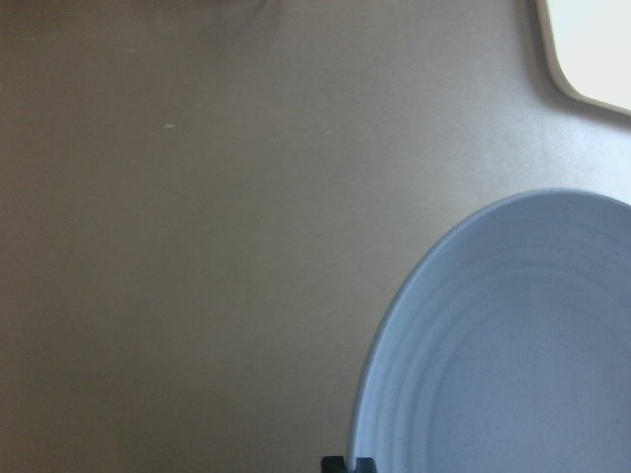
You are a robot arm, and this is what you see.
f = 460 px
1. I want the one farther from the camera, the spot at pixel <41, 281> or the spot at pixel <373, 168>.
The spot at pixel <373, 168>.
2. Give me the range from the camera to the spot at pixel <596, 413>.
0.205 metres.
3. Which is the more faraway one, the spot at pixel <395, 313> or the spot at pixel <292, 46>?
The spot at pixel <292, 46>.
4. Need depth of the spot at pixel <536, 246> from the camera.
0.192 metres.
5. Where along the depth axis is the spot at pixel <505, 279>, counting from the camera?
0.191 metres.
6. Checking: how far is the spot at pixel <292, 46> from the spot at pixel <596, 413>?
0.240 metres.
7. Distance from the spot at pixel <395, 313> to the spot at pixel <373, 168>?
0.133 metres.
8. What's the straight distance from the spot at pixel <536, 246> over to the spot at pixel <505, 279>?
0.019 metres.
